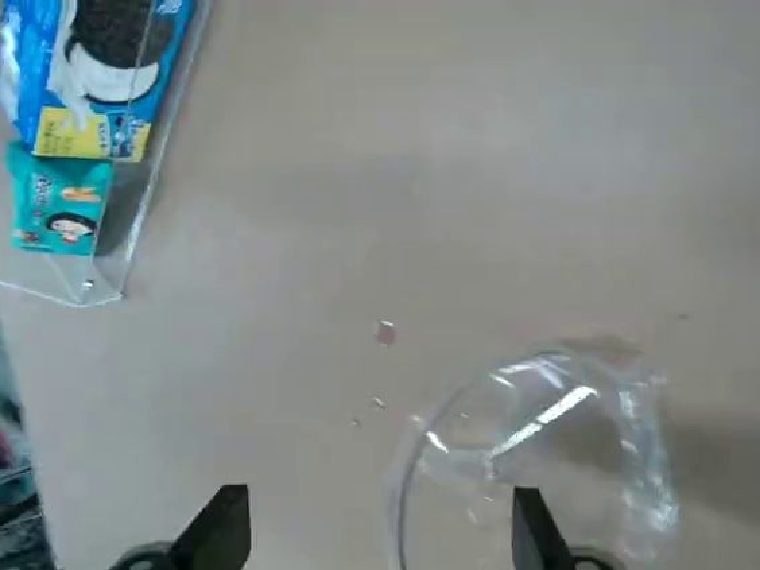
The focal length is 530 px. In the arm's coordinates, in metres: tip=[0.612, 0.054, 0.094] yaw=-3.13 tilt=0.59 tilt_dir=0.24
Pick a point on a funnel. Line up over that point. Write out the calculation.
Funnel: pixel (535, 452)
Spot straight below the gripper: (515, 397)
Error right in the picture ≈ 0.011 m
Error up in the picture ≈ -0.024 m
Picture right, in the arm's axes = (cos(yaw), sin(yaw)) = (cos(-3.13), sin(-3.13)) = (-1.000, -0.012)
Picture up, in the arm's axes = (-sin(yaw), cos(yaw)) = (0.012, -1.000)
Move = error right × picture right + error up × picture up = 0.011 × (-1.000, -0.012) + (-0.024) × (0.012, -1.000) = (-0.011, 0.024) m
Goal = tip + move = (0.612, 0.054) + (-0.011, 0.024) = (0.601, 0.078) m
Distance to move = √((-0.011)² + 0.024²) = 0.026 m
Lined up before the move (within 0.02 m)? 0.026 ≥ 0.02, so no
